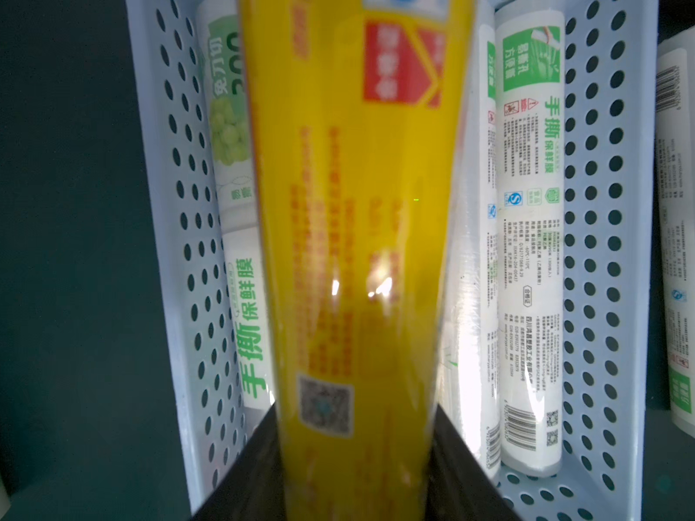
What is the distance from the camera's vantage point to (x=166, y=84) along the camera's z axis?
14.0cm

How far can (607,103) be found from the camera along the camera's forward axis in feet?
0.520

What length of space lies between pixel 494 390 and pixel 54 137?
1.089 ft

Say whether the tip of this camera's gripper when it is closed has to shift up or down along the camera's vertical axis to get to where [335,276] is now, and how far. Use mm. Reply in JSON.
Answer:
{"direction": "up", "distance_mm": 45}

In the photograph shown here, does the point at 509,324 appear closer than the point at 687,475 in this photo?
Yes

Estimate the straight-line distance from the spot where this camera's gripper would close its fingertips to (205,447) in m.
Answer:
0.108

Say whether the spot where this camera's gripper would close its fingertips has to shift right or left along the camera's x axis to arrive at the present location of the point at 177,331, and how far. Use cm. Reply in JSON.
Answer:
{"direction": "left", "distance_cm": 8.4}

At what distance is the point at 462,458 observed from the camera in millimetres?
70

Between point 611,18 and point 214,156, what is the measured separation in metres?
0.237

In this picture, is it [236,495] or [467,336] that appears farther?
[467,336]

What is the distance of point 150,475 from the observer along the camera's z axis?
233 mm

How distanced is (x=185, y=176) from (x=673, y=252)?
34.5 centimetres

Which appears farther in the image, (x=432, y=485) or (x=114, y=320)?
(x=114, y=320)

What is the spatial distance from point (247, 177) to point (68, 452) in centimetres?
23.9

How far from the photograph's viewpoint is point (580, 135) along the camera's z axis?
0.571 feet

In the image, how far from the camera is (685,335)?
0.224 m

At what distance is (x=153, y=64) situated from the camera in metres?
0.133

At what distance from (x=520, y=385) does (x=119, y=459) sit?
0.296 m

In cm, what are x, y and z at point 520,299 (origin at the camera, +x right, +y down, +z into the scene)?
(11.3, 2.4, 18.6)

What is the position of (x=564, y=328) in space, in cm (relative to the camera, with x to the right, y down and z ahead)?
(15.4, 4.5, 20.2)

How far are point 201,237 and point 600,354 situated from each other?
0.249m

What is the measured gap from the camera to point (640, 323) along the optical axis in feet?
0.508

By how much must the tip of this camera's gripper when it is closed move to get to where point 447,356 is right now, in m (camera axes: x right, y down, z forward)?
(0.063, 0.012, 0.096)

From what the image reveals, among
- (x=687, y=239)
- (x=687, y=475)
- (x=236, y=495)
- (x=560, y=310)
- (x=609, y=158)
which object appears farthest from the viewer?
(x=687, y=475)

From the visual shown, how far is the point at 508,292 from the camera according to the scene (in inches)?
7.49

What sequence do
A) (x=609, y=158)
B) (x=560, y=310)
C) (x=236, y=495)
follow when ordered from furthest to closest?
(x=560, y=310)
(x=609, y=158)
(x=236, y=495)

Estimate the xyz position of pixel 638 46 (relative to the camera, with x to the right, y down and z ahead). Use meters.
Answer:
(0.154, -0.106, 0.145)
